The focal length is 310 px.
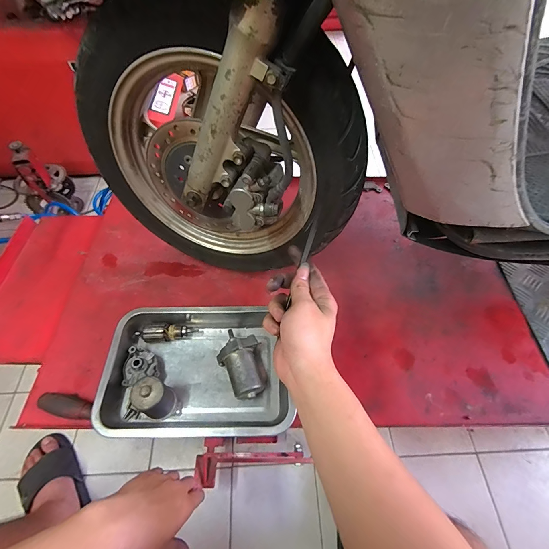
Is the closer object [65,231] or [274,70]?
[274,70]

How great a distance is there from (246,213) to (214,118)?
0.122 metres

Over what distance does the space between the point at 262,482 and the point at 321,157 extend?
2.367 ft

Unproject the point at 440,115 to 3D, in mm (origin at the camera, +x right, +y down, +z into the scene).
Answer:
(115, -110, 213)

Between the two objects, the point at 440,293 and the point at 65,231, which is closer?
the point at 440,293

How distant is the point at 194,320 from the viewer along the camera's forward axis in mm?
590

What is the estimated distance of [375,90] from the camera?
21.8 centimetres

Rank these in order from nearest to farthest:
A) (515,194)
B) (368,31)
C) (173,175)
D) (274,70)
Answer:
(368,31)
(515,194)
(274,70)
(173,175)

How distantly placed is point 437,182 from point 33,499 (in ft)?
3.063

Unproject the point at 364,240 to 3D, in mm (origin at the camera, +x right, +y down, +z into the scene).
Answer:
(203, -75, 693)

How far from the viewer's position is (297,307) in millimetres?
318

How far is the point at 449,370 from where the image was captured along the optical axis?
542 mm

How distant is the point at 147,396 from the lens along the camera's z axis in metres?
0.451

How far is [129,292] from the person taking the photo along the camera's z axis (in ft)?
2.098

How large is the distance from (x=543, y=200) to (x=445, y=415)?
13.83 inches

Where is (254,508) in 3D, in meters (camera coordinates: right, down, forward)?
(-0.046, 0.532, 0.701)

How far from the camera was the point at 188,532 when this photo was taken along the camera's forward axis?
2.247 feet

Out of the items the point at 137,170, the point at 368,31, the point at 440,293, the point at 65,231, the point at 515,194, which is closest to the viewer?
the point at 368,31

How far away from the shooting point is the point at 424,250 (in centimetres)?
68.1

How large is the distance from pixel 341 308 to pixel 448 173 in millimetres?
380

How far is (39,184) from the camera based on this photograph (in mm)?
1045

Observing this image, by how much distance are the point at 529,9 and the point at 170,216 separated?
53.8 centimetres

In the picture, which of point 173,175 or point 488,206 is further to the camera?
point 173,175
